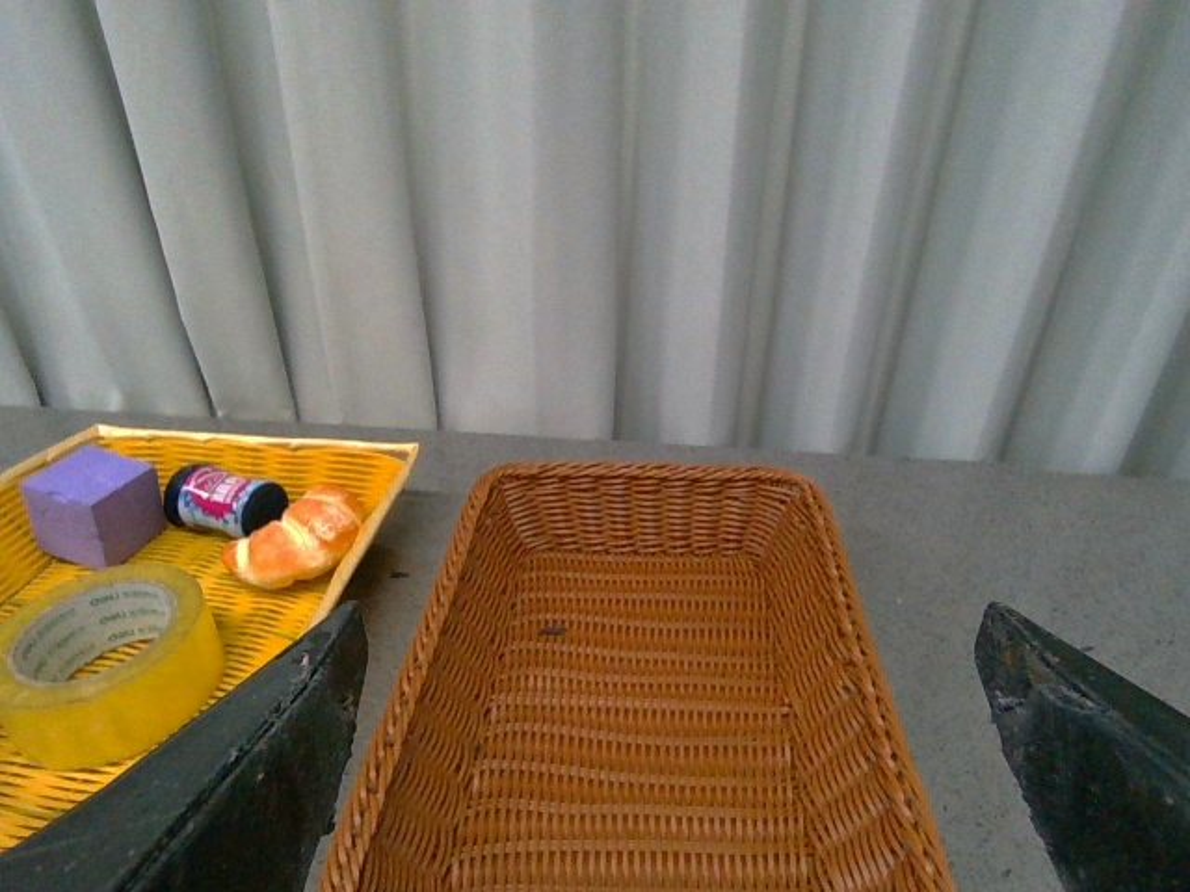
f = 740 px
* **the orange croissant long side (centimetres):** 9
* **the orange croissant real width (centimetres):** 5
